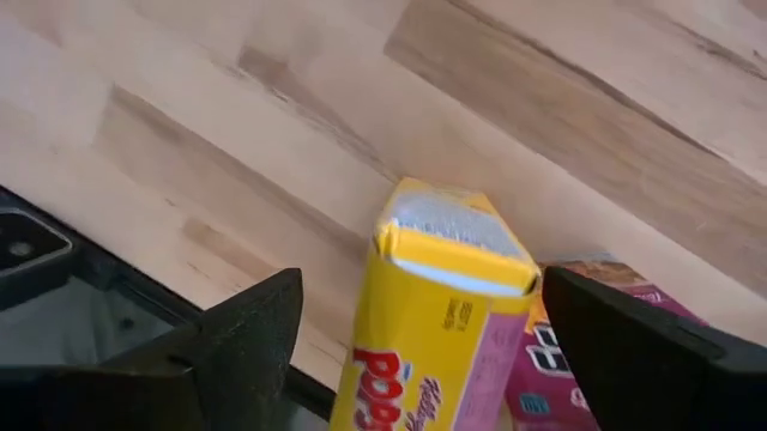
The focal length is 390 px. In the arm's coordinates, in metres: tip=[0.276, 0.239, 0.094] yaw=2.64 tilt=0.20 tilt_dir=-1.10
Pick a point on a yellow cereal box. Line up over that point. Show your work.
Yellow cereal box: at (451, 275)
Going straight down, the gripper lands at: (428, 282)
Error right in the image ≈ 0.006 m
Error up in the image ≈ 0.011 m
Image right, in the arm's axes = (cos(yaw), sin(yaw)) = (cos(2.64), sin(2.64)) = (-0.877, 0.481)
Image up, in the arm's axes = (-sin(yaw), cos(yaw)) = (-0.481, -0.877)
Move = error right × image right + error up × image up = 0.006 × (-0.877, 0.481) + 0.011 × (-0.481, -0.877) = (-0.011, -0.007) m
New position = tip + move = (0.276, 0.239) + (-0.011, -0.007) = (0.265, 0.232) m
Length of the move = √((-0.011)² + (-0.007)²) = 0.013 m
Lined up already (within 0.02 m)? 0.013 < 0.02, so yes
